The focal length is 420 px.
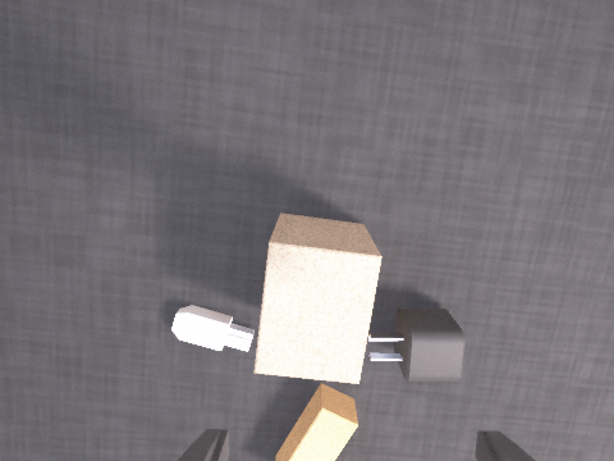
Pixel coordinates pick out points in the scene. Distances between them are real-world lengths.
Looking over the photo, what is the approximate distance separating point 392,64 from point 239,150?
0.314ft

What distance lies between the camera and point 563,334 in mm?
261

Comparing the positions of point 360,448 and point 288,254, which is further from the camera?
point 360,448

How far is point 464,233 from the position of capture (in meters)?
0.247

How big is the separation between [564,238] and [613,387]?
0.371 feet

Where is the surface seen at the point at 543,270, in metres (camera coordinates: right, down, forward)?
(0.146, 0.025, 0.252)

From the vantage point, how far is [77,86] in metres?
0.232

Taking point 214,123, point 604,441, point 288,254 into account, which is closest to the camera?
point 288,254

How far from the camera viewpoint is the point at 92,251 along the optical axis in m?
0.253

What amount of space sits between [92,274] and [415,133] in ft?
0.670

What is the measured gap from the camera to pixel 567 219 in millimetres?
244

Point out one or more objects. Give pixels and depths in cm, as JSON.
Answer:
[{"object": "box", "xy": [317, 299], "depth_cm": 18.6}, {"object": "plug", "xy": [210, 329], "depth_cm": 24.9}, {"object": "charger", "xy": [425, 345], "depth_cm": 22.2}]

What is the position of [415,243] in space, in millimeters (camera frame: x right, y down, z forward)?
(65, 8, 249)

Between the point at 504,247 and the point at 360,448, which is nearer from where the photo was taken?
the point at 504,247

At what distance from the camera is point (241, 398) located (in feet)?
0.899

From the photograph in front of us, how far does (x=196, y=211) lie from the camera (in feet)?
0.808

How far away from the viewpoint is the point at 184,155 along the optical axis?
239 mm

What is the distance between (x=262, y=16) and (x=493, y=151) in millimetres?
147
